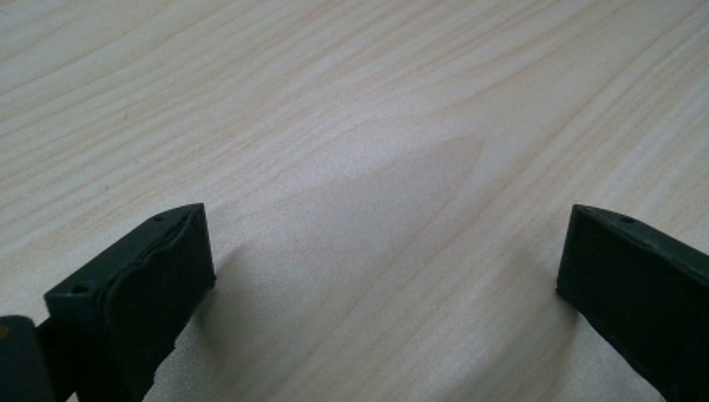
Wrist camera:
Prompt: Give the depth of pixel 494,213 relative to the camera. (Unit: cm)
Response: 10.6 centimetres

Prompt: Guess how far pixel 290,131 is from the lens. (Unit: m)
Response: 0.120 metres

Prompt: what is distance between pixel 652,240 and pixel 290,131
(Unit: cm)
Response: 9.7 centimetres

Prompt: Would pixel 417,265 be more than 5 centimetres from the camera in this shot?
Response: yes

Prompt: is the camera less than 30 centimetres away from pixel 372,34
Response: yes

